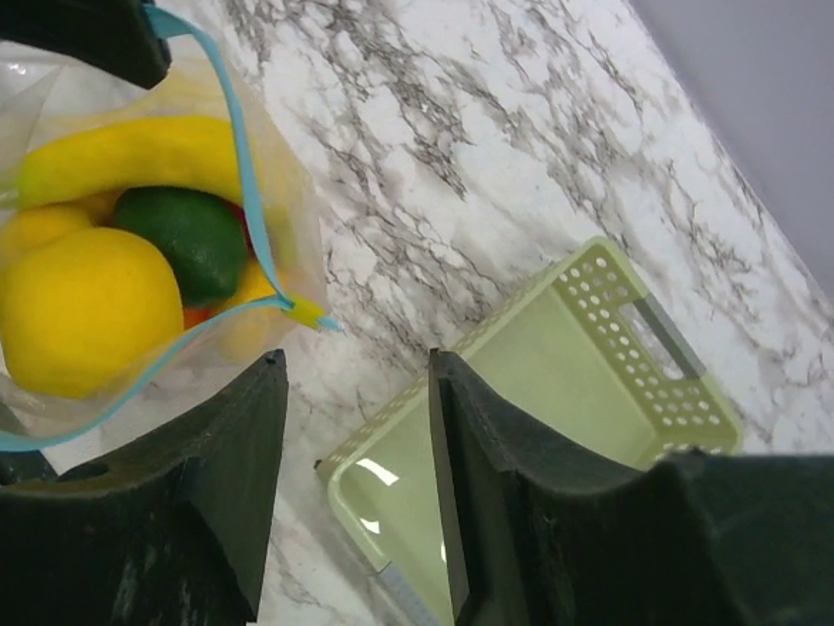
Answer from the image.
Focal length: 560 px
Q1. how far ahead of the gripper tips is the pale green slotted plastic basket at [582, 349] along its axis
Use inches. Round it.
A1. about 8 in

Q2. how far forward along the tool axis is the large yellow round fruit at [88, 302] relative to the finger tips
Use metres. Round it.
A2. about 0.06 m

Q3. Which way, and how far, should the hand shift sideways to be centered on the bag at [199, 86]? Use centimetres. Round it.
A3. left 9 cm

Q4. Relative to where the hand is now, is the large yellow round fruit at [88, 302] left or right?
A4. left

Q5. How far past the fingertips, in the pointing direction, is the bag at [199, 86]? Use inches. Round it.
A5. about 7 in

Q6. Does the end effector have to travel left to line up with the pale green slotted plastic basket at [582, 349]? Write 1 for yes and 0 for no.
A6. 0

